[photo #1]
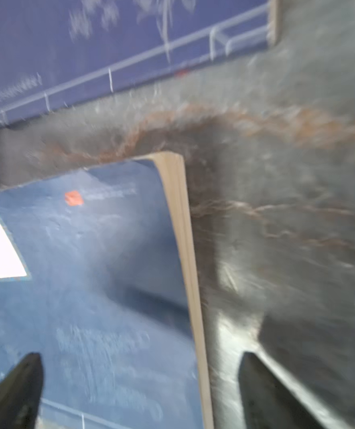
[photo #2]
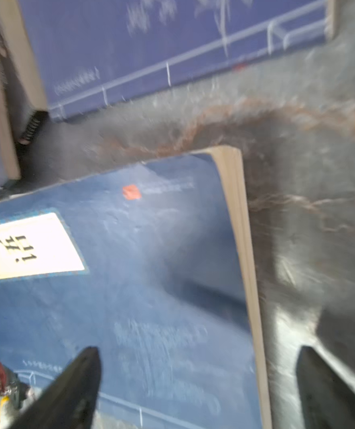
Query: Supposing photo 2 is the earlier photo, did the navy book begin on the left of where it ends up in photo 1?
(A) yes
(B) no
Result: (B)
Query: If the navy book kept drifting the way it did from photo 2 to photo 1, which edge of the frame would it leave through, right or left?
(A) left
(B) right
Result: (A)
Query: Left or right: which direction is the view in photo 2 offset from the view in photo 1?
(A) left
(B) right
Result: (A)
